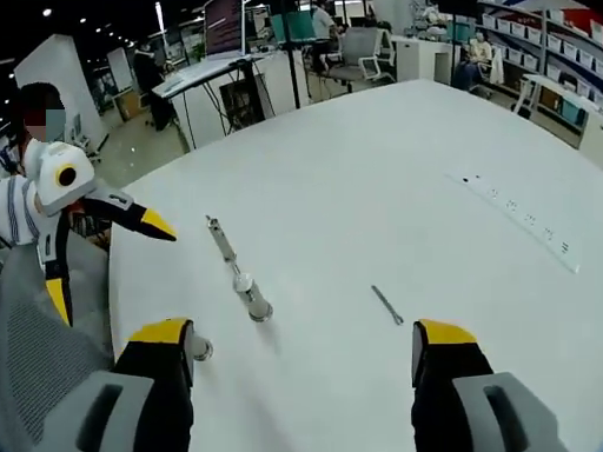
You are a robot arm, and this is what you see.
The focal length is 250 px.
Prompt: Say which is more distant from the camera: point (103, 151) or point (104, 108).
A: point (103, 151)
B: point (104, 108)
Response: B: point (104, 108)

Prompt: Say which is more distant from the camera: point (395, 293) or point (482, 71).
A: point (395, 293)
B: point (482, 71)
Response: B: point (482, 71)

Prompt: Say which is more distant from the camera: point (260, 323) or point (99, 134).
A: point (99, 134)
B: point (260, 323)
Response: A: point (99, 134)

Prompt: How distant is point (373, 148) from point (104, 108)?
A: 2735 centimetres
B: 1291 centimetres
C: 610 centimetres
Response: C: 610 centimetres

